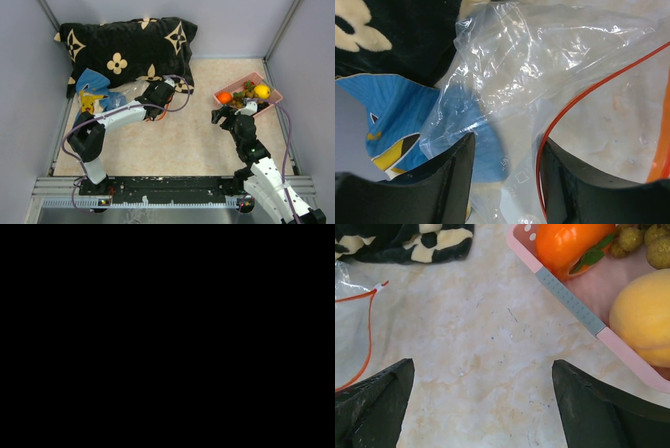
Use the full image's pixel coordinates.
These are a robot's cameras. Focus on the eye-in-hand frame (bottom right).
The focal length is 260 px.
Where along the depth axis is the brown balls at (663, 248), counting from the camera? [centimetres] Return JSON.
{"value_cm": 20.1}
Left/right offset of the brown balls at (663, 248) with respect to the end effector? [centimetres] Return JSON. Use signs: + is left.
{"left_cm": -14.1}
